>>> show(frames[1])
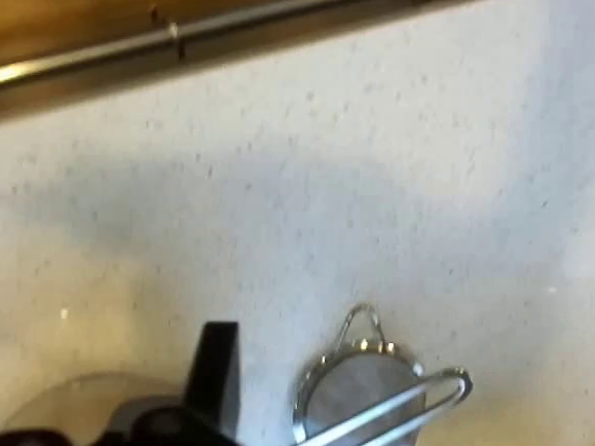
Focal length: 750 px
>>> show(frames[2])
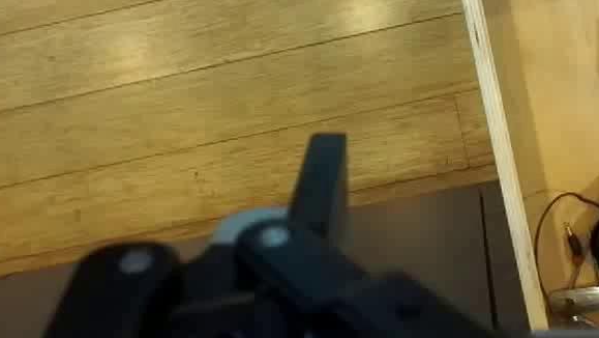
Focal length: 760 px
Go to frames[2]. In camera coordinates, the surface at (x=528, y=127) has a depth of 55.6 cm.
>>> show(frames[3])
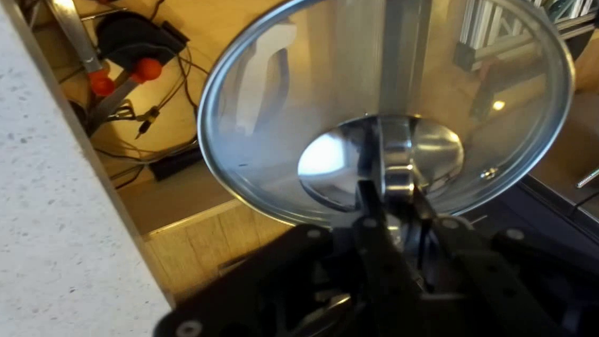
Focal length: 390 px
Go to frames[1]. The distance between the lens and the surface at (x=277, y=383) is 50.0 cm.
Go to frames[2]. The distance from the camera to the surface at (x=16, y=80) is 145.0 cm.
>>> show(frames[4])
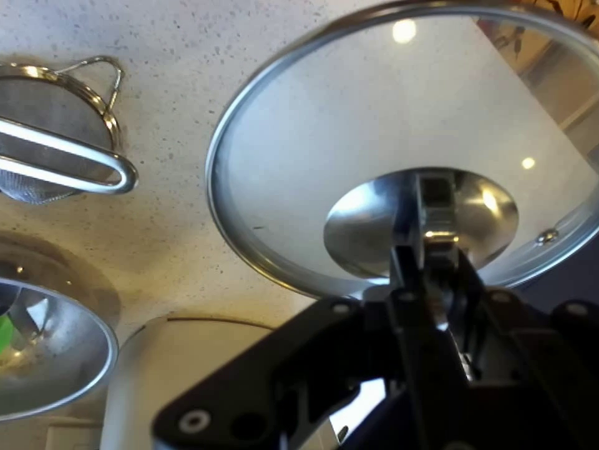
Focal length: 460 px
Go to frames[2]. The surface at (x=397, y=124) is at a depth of 131.7 cm.
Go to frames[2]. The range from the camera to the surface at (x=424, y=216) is 107.6 cm.
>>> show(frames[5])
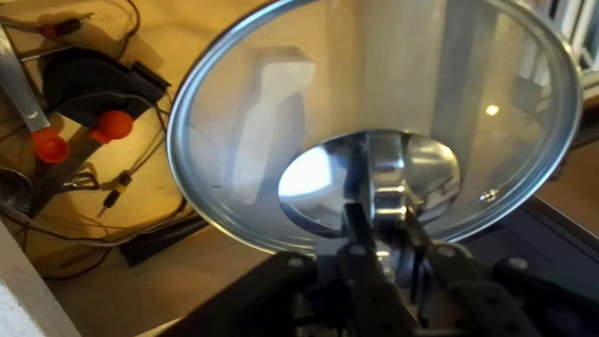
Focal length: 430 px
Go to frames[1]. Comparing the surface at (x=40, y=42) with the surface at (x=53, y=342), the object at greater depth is the surface at (x=40, y=42).
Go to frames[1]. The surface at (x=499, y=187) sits 51.0 cm from the camera.
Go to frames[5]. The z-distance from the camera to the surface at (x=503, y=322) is 8.9 cm.
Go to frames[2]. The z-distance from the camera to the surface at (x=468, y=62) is 127.2 cm.
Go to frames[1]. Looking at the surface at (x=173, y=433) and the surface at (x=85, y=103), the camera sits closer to the surface at (x=173, y=433).
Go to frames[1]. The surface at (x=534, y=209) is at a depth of 52.6 cm.
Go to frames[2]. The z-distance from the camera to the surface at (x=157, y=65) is 139.1 cm.
